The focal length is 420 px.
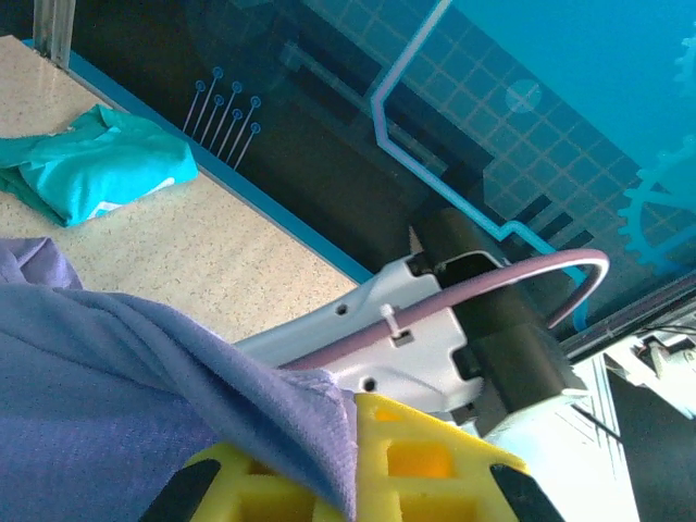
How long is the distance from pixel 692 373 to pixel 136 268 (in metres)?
1.304

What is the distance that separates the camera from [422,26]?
533 millimetres

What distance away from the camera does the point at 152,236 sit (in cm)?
57.1

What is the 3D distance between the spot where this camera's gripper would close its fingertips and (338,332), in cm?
8.4

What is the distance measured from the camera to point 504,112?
1.839 feet

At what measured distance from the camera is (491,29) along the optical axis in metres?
0.511

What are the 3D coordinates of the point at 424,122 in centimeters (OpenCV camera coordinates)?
(10.9, -19.6, 60.1)

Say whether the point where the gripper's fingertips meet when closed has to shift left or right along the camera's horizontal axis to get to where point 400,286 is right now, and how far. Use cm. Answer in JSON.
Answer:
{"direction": "right", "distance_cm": 2.1}

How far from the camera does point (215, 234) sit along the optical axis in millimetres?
632

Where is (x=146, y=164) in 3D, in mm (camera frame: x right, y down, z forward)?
(-271, -129, 566)

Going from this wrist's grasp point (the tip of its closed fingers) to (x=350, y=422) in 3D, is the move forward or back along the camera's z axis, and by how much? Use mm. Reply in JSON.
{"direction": "back", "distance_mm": 18}

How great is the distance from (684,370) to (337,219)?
39.92 inches

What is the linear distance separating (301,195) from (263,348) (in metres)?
0.583

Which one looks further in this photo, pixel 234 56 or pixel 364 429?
pixel 234 56

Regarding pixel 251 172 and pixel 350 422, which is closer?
pixel 350 422

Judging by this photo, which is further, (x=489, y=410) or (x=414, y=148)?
(x=414, y=148)

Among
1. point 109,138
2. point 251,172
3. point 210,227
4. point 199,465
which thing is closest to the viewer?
point 199,465

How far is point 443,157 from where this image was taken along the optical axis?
622mm

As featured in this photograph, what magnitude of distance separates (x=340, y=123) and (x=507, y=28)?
255 mm

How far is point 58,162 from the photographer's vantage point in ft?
1.601

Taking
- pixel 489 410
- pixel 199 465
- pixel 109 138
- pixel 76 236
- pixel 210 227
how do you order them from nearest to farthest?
pixel 199 465
pixel 489 410
pixel 76 236
pixel 109 138
pixel 210 227

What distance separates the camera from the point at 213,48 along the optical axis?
2.094ft

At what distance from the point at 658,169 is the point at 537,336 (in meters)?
0.521

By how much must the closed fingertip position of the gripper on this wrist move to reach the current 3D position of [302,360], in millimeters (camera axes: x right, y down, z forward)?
(-19, 6, 77)

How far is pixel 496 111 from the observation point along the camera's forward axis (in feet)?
1.847

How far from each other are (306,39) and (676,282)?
2.099ft

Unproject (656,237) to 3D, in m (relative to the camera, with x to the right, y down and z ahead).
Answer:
(0.437, -0.032, 0.594)
